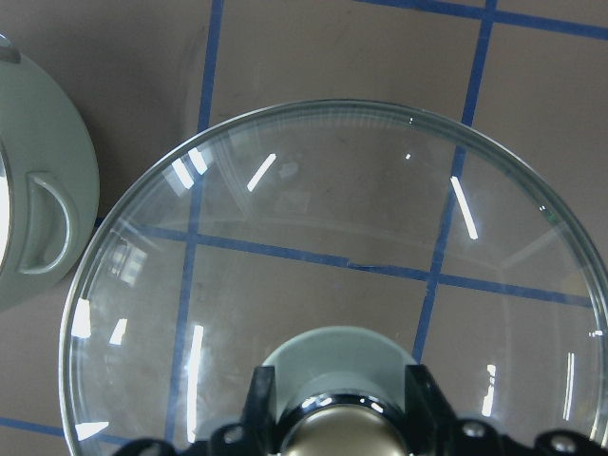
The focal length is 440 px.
Is it the case that the spot at column 368, row 344 lies farther from the camera than the spot at column 256, row 265? Return a boolean.
Answer:
False
How far is the spot at column 361, row 427 from me, looking through this camera?
Answer:
It's roughly 0.125 m from the lens.
Tell which is farther away: the spot at column 389, row 19 or the spot at column 350, row 108.
Answer:
That would be the spot at column 389, row 19.
